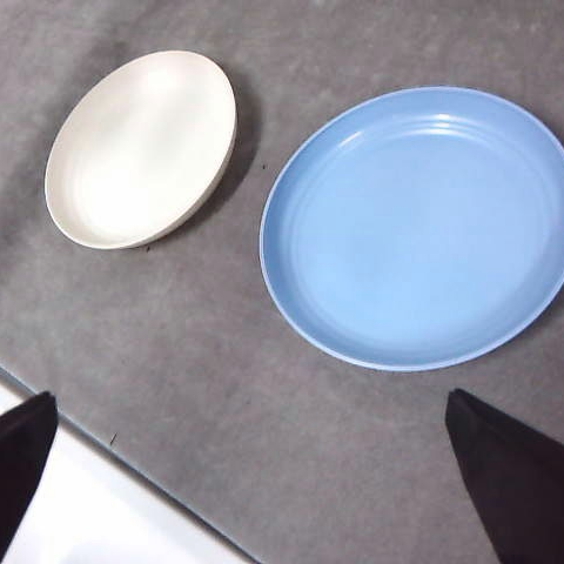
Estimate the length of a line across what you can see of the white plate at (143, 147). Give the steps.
Physical size: about 20.0 cm
Edges: (62, 232), (224, 70)
Apparent size = sqrt((224 - 62)^2 + (232 - 70)^2) = 229 px
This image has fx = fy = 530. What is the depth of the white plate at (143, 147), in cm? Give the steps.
Distance = focal length * physical size / apparent size = 530 * 20.0 / 229 = 46.3 cm
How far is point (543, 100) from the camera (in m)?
0.356
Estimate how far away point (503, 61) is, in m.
0.378
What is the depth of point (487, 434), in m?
0.103
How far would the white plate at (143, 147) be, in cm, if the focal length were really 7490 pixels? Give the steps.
Distance = focal length * physical size / apparent size = 7490 * 20.0 / 229 = 654.1 cm
